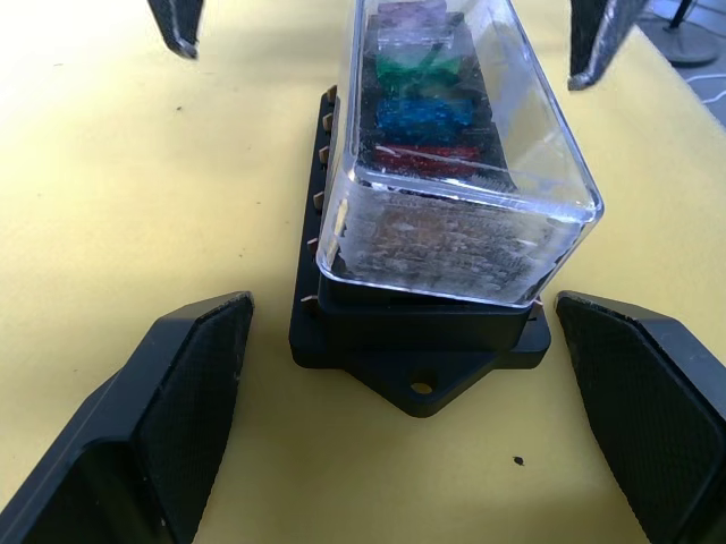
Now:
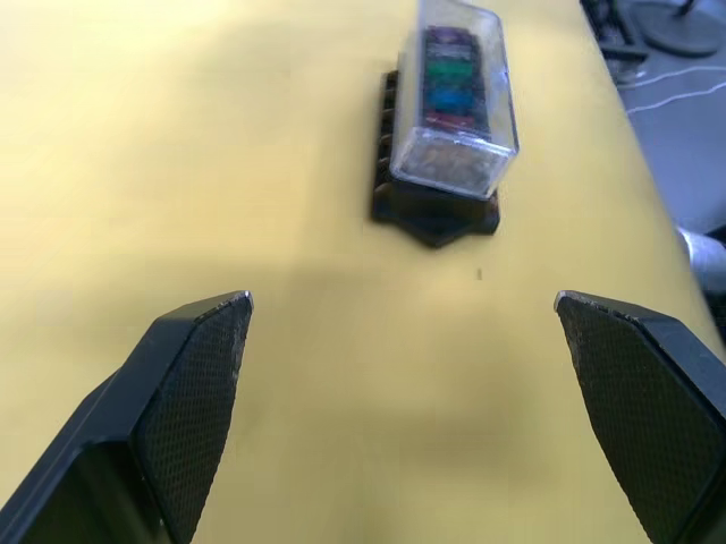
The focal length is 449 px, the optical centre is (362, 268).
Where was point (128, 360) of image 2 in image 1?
on the gripper
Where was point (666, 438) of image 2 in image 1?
on the gripper
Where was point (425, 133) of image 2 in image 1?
[376, 182]
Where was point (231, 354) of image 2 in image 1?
on the gripper
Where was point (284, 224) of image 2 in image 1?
hidden
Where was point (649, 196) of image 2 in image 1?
out of view
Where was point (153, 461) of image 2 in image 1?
on the gripper
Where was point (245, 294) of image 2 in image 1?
on the gripper
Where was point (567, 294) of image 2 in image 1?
on the gripper
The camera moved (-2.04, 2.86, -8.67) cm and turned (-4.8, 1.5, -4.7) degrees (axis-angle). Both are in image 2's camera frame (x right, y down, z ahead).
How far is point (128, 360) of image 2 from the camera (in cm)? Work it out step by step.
Match in image 1: it moves with the camera, so can't triangulate
Depth ≈ 6.6 cm
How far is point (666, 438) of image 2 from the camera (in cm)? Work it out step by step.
Match in image 1: it moves with the camera, so can't triangulate
Depth ≈ 6.6 cm
